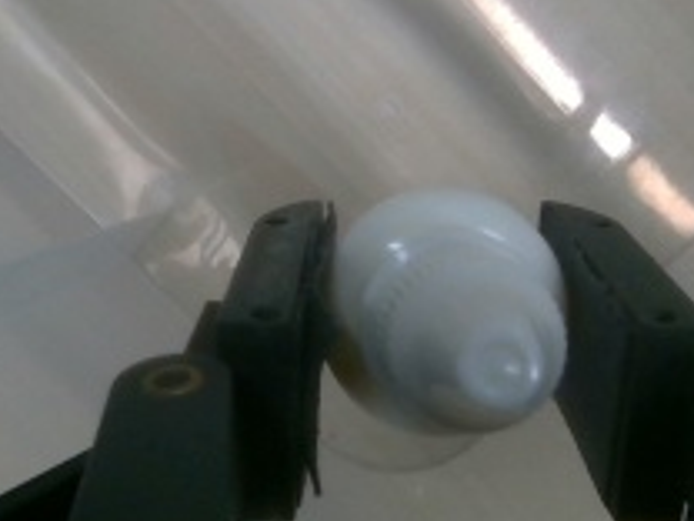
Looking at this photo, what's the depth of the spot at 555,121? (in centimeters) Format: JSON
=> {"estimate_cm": 16.8}
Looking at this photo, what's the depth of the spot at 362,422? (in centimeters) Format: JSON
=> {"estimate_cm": 18.6}
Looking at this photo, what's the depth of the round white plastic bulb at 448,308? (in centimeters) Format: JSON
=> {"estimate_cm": 7.8}
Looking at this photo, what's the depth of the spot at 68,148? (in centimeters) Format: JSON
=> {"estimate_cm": 17.4}
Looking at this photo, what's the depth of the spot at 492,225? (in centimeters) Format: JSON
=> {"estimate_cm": 8.9}
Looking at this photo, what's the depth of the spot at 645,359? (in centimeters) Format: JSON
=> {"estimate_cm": 7.4}
